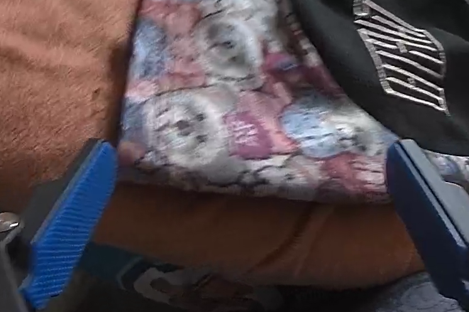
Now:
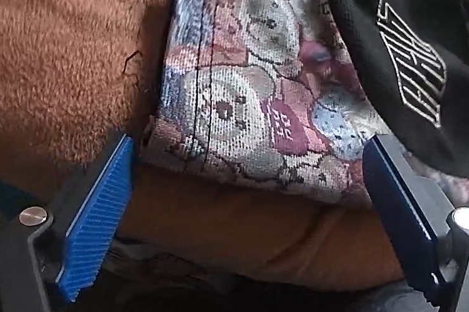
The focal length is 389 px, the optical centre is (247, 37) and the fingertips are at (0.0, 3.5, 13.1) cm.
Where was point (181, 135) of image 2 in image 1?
[142, 152]
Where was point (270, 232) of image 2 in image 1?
[252, 235]
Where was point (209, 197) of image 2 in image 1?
[183, 207]
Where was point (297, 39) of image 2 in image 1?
[259, 53]
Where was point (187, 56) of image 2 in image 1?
[146, 87]
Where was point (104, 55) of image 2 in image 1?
[77, 98]
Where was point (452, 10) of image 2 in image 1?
out of view
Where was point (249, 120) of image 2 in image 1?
[209, 133]
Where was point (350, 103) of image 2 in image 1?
[326, 104]
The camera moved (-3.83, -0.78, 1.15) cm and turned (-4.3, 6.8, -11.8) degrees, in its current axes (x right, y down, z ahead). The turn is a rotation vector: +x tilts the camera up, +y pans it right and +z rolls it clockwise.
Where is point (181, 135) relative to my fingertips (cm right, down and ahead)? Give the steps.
In image 1: (142, 152)
Lens distortion: small
Without the rotation = (142, 152) rotated by (4.3, -6.8, 11.8) degrees = (74, 96)
Parallax in x = 74 − 181 = -107 px
Pixels from centre = 74 − 247 = -173 px
Depth = (focal length × move right − pixels from centre × move ahead) / parallax = (389 × (-3.83) − (-173) × 1.15) / (-107) = (-1489.87 − (-198.95)) / (-107) = -1290.92 / (-107) = 12.1 cm
Right of the camera = (x − centre x) × depth / focal length = (181 − 247) × 12.1 / 389 = -2.1 cm
Down from the camera = (y − centre y) × depth / focal length = (135 − 37) × 12.1 / 389 = 3.0 cm
Offset = (right, down, depth) − fingertips = (-2.1, 3.0, 12.1) − (0.0, 3.5, 13.1) = (-2.1, -0.5, -1.0) cm
Between the fingers? maybe
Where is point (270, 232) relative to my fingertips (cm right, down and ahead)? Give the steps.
In image 1: (252, 235)
Lens distortion: large, but it has little effect on this depth
Without the rotation = (252, 235) rotated by (4.3, -6.8, 11.8) degrees = (170, 194)
Parallax in x = 170 − 270 = -100 px
Pixels from centre = 170 − 247 = -77 px
Depth = (focal length × move right − pixels from centre × move ahead) / parallax = (389 × (-3.83) − (-77) × 1.15) / (-100) = (-1489.87 − (-88.55)) / (-100) = -1401.32 / (-100) = 14.0 cm
Right of the camera ≈ 0.9 cm
Down from the camera ≈ 7.7 cm
Offset = (right, down, depth) − fingertips = (0.9, 7.7, 14.0) − (0.0, 3.5, 13.1) = (0.9, 4.2, 0.9) cm
Between the fingers? no
